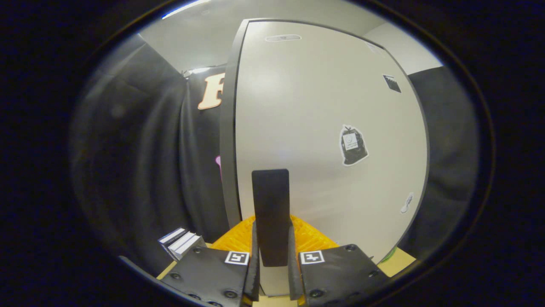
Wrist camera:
The black bag sticker at (352, 145) is how far from the camera, in cm? Roughly is fine.
15 cm
I want to know how far the surface at (375, 131) is from the camera. [cm] Roughly is fine.
15 cm
Estimate the depth separation of the surface at (300, 167) relative to the flat black handle at (270, 200). [cm] Roughly is fine.
3 cm
